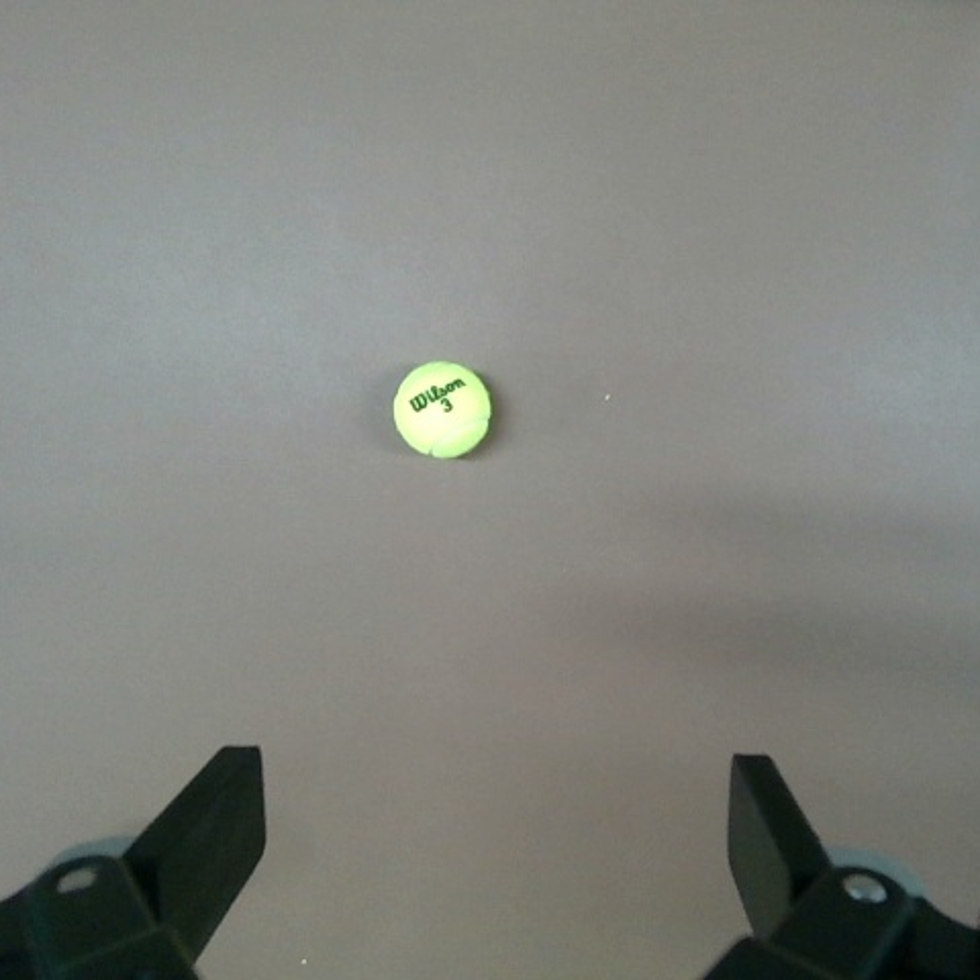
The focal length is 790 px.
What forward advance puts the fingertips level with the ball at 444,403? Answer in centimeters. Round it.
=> 39 centimetres more.
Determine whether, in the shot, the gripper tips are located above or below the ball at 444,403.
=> The gripper tips appear below the ball at 444,403 in the shot.
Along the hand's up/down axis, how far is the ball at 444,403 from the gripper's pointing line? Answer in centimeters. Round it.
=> The ball at 444,403 is 9 centimetres up.
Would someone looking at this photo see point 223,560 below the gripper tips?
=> No.
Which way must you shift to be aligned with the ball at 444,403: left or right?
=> Left, as far as I can tell.
